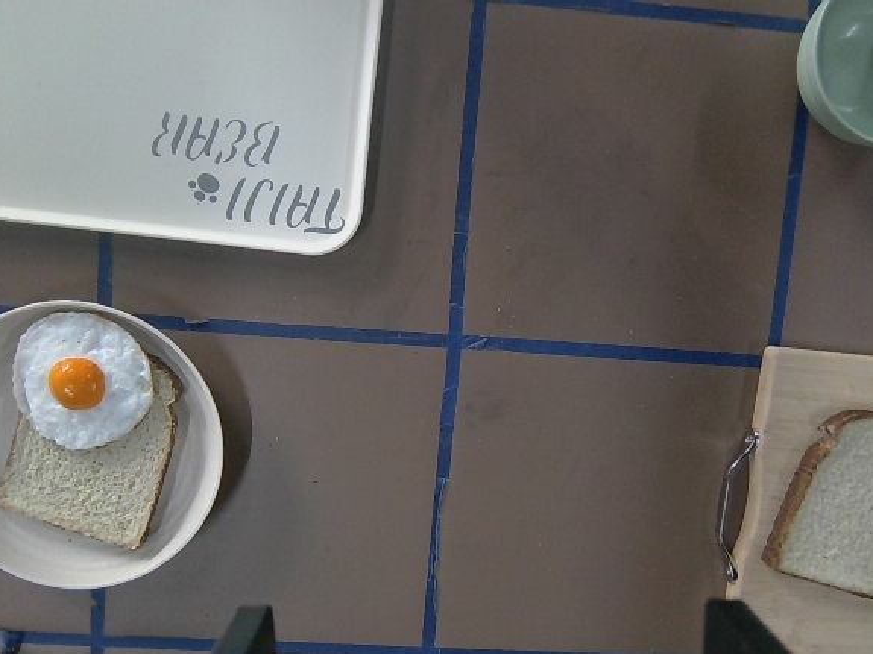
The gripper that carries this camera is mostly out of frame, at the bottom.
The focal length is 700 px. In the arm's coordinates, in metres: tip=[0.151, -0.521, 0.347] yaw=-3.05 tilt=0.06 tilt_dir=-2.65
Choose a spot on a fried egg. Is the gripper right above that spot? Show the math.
Fried egg: at (81, 371)
Where the gripper would land: (426, 411)
Error right in the picture ≈ -0.225 m
Error up in the picture ≈ 0.037 m
Picture right, in the arm's axes = (cos(yaw), sin(yaw)) = (cos(-3.05), sin(-3.05)) = (-0.996, -0.091)
Picture up, in the arm's axes = (-sin(yaw), cos(yaw)) = (0.091, -0.996)
Move = error right × picture right + error up × picture up = -0.225 × (-0.996, -0.091) + 0.037 × (0.091, -0.996) = (0.227, -0.016) m
Goal = tip + move = (0.151, -0.521) + (0.227, -0.016) = (0.378, -0.537) m
Length of the move = √(0.227² + (-0.016)²) = 0.228 m
Lined up (within 0.02 m)? 0.228 ≥ 0.02, so no
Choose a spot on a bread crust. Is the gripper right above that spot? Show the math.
Bread crust: at (772, 554)
Where the gripper would land: (426, 411)
Error right in the picture ≈ 0.252 m
Error up in the picture ≈ -0.110 m
Picture right, in the arm's axes = (cos(yaw), sin(yaw)) = (cos(-3.05), sin(-3.05)) = (-0.996, -0.091)
Picture up, in the arm's axes = (-sin(yaw), cos(yaw)) = (0.091, -0.996)
Move = error right × picture right + error up × picture up = 0.252 × (-0.996, -0.091) + (-0.110) × (0.091, -0.996) = (-0.261, 0.087) m
Goal = tip + move = (0.151, -0.521) + (-0.261, 0.087) = (-0.110, -0.434) m
Length of the move = √((-0.261)² + 0.087²) = 0.275 m
Lined up (within 0.02 m)? 0.275 ≥ 0.02, so no
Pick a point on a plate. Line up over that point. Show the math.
Plate: at (46, 554)
Where the gripper would land: (426, 411)
Error right in the picture ≈ -0.267 m
Error up in the picture ≈ -0.093 m
Picture right, in the arm's axes = (cos(yaw), sin(yaw)) = (cos(-3.05), sin(-3.05)) = (-0.996, -0.091)
Picture up, in the arm's axes = (-sin(yaw), cos(yaw)) = (0.091, -0.996)
Move = error right × picture right + error up × picture up = -0.267 × (-0.996, -0.091) + (-0.093) × (0.091, -0.996) = (0.257, 0.117) m
Goal = tip + move = (0.151, -0.521) + (0.257, 0.117) = (0.408, -0.404) m
Length of the move = √(0.257² + 0.117²) = 0.282 m
Lined up before moving (within 0.02 m)? 0.282 ≥ 0.02, so no
